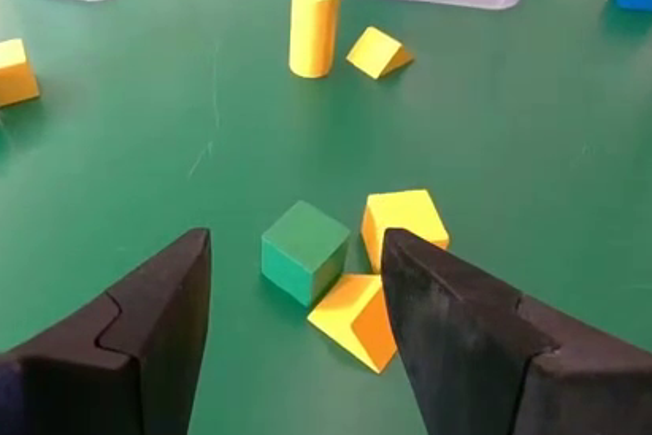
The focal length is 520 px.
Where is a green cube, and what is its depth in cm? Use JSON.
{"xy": [303, 251], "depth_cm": 22.5}
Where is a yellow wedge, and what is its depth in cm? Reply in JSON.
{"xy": [356, 323], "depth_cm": 21.5}
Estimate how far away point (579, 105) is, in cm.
33.6
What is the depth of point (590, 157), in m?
0.30
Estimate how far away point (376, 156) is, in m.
0.31
